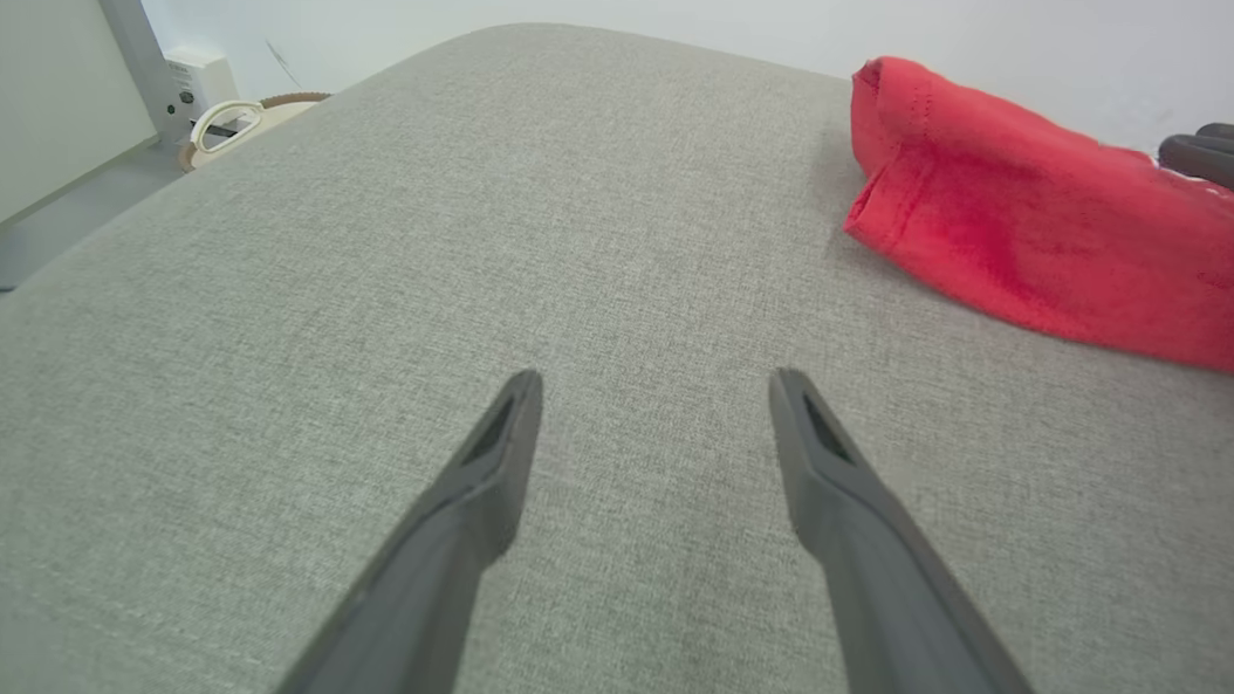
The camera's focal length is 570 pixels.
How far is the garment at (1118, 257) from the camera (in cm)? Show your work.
Physical size ≈ 6.7 cm
Edge pixels: (1085, 342), (1156, 164)
Size in the image = √((1156 - 1085)² + (342 - 164)²) = 192 px
Depth = focal length · physical size / size in the image = 570 · 6.7 / 192 = 19.9 cm
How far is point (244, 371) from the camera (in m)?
0.182
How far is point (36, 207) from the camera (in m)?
0.619
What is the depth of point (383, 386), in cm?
18.0
